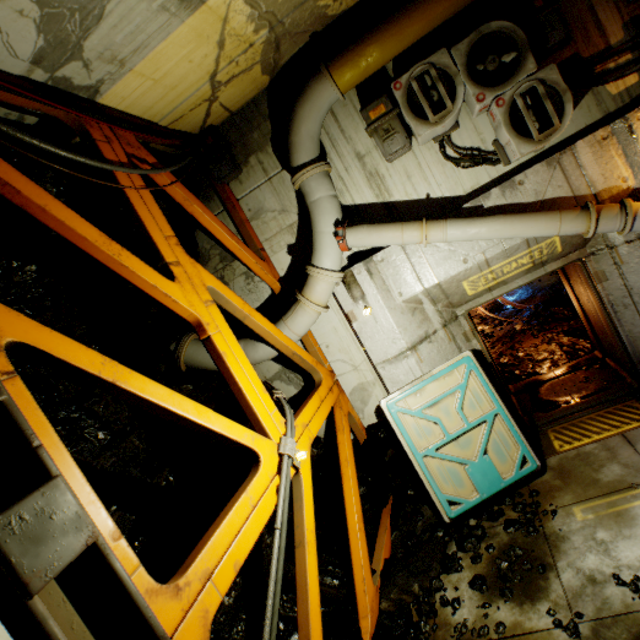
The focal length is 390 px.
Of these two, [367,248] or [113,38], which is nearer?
[113,38]

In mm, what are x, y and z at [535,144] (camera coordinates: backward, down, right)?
(-4807, -2261, 2766)

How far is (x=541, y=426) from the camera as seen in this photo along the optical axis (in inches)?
258

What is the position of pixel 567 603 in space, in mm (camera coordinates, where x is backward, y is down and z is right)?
(-3879, 2883, 2519)

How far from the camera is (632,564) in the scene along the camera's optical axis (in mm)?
3848

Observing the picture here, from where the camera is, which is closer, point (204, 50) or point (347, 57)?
point (204, 50)

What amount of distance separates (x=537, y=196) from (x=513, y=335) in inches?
240

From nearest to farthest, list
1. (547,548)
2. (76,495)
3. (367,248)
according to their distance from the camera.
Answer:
(76,495), (547,548), (367,248)

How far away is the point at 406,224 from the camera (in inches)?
218

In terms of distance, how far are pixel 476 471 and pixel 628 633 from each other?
7.71ft

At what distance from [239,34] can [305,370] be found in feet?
16.6

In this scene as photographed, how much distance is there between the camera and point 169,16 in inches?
160

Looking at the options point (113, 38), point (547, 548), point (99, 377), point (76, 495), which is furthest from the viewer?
point (547, 548)

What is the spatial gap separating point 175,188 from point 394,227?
3034 mm

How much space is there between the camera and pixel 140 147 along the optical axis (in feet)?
16.6

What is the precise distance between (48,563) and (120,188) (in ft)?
11.7

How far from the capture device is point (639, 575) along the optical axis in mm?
3722

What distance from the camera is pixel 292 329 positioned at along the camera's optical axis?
20.2ft

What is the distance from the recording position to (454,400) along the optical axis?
5844mm

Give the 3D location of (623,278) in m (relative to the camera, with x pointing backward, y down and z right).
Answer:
(-5.45, -0.61, 4.47)

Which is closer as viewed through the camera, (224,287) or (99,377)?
(99,377)

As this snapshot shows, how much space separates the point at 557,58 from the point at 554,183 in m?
1.65

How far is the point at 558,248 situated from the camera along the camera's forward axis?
18.4 feet
